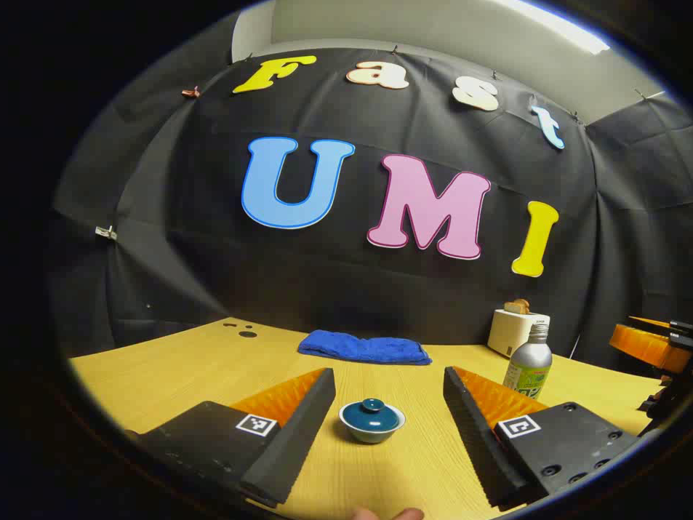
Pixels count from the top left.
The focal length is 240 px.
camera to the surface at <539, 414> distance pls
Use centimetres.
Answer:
Approximately 4.9 centimetres.
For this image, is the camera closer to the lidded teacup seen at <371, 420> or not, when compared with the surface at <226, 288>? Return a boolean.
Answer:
True
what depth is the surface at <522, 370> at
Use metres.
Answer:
Approximately 0.198 metres.
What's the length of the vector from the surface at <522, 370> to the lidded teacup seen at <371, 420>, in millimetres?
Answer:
Approximately 198 millimetres.
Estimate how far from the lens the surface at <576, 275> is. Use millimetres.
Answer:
Approximately 632 millimetres.
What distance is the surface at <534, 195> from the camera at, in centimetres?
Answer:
Approximately 64.8 centimetres.
